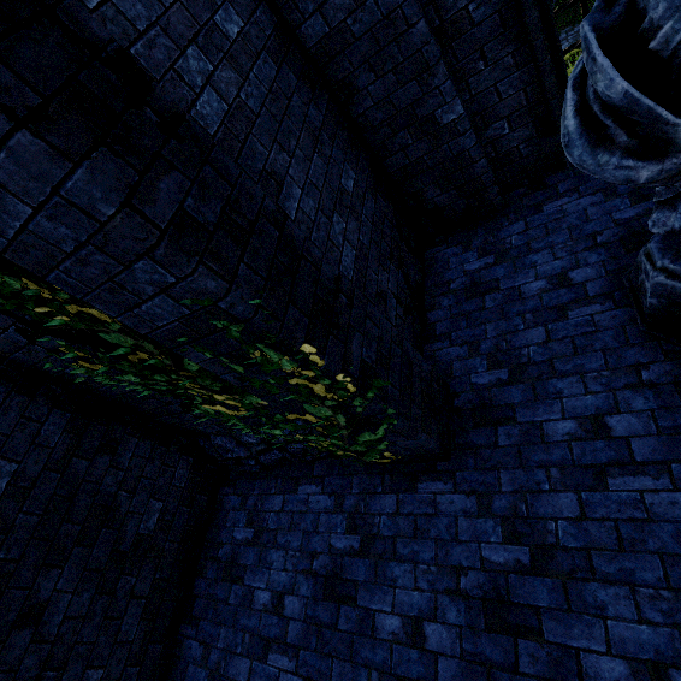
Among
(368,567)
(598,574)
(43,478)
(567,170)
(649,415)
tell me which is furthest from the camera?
(567,170)

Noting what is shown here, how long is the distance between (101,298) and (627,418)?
360 cm

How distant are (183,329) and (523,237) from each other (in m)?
3.81

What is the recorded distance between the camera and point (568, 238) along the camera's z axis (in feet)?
13.0

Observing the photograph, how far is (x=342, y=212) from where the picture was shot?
3.57m

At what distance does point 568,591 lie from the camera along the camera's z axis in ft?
8.59

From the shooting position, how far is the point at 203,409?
3.13 meters

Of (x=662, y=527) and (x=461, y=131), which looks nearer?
(x=662, y=527)

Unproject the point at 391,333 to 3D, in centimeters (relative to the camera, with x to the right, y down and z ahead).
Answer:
(42, -6, 316)

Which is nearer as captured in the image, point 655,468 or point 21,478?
point 655,468

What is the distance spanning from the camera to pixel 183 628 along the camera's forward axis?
14.5 ft

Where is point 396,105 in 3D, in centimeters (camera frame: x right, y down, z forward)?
(56, -237, 383)

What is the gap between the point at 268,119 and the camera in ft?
9.72

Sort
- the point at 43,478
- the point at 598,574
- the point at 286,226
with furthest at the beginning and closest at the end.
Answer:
the point at 43,478
the point at 598,574
the point at 286,226

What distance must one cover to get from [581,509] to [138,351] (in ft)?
11.4

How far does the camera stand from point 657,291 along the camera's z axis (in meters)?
2.82

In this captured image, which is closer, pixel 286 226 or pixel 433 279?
pixel 286 226

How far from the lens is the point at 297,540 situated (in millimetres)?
4101

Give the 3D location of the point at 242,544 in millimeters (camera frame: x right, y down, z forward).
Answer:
(-1144, 2376, 4533)

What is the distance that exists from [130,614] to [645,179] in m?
5.71

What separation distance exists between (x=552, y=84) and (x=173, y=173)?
378 cm

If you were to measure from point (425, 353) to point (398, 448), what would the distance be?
4.25ft

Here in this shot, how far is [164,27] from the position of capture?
90.6 inches
